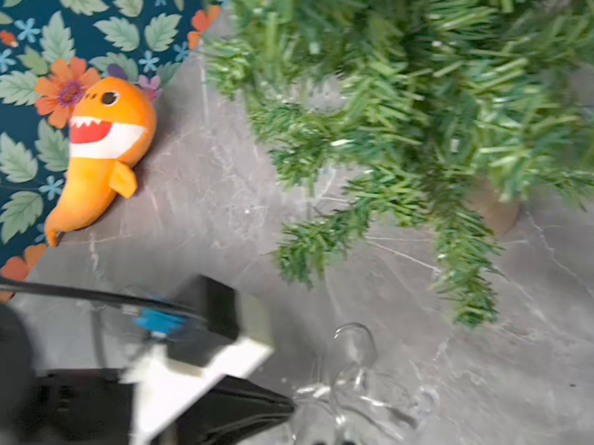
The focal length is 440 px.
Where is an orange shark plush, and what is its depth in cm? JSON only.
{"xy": [114, 115], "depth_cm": 57.7}
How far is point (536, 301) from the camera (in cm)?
34.6
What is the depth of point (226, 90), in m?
0.222
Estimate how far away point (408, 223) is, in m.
0.253
